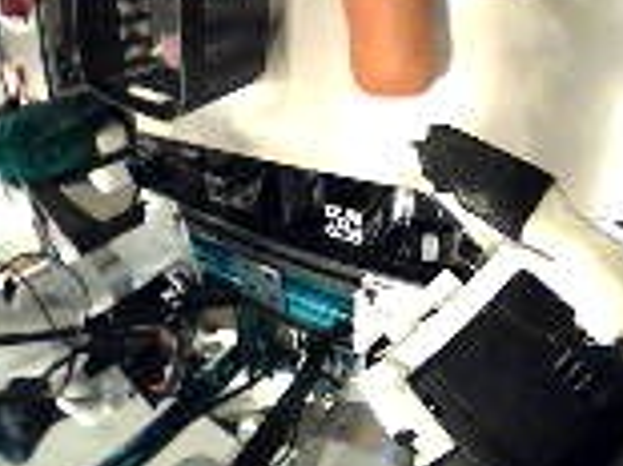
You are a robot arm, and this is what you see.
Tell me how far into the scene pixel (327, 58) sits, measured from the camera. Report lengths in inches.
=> 11.7 in
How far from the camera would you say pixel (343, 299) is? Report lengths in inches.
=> 16.9 in
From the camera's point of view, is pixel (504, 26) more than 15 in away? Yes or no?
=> no
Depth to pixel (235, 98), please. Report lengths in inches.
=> 15.8 in
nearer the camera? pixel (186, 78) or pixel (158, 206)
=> pixel (186, 78)
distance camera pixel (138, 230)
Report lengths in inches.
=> 21.1 in
